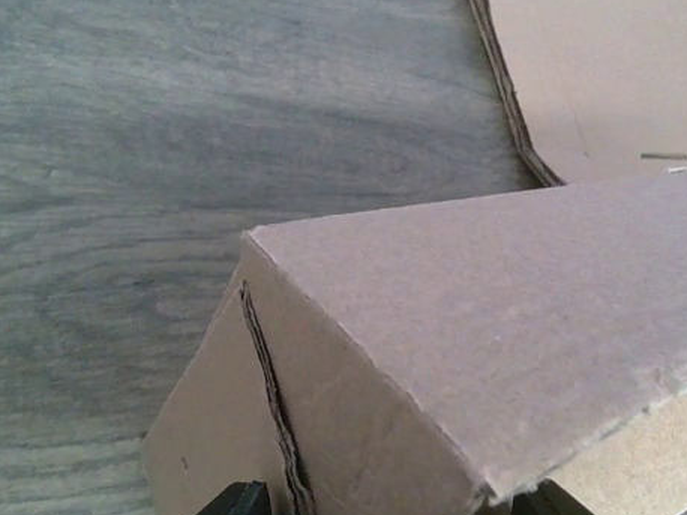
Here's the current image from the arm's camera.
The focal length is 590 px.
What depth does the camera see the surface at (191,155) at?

Around 12.0 in.

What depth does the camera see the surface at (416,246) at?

Around 4.0 in.

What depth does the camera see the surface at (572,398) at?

Around 2.7 in.

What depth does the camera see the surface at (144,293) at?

Around 10.5 in.

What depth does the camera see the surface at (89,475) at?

Around 9.1 in.

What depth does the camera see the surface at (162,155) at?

Around 11.7 in.

